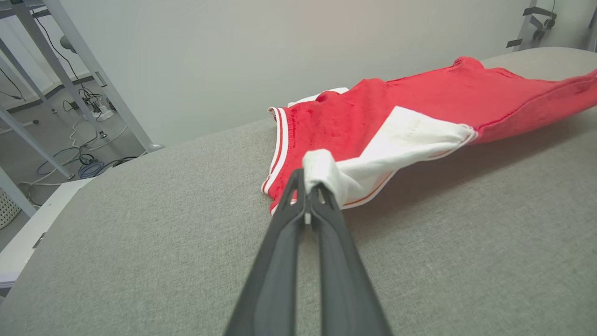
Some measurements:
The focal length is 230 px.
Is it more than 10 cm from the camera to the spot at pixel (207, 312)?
Yes
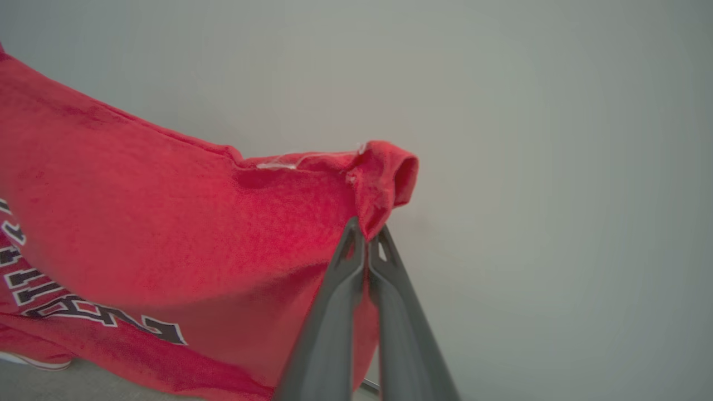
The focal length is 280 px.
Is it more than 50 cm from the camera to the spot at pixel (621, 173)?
No
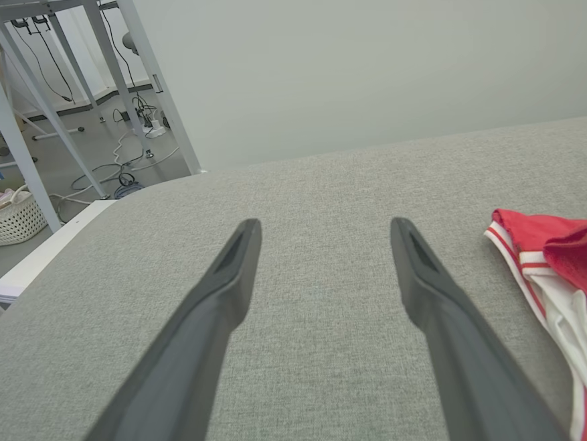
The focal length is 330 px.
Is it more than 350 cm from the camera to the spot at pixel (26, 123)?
No
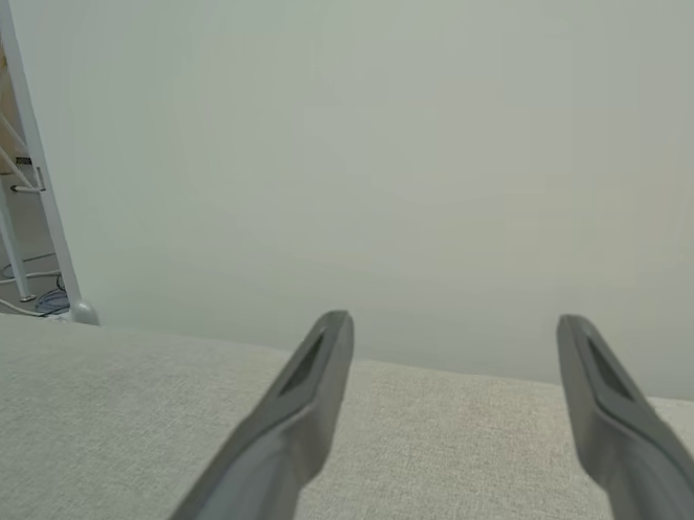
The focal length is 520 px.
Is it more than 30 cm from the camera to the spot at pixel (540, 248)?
Yes
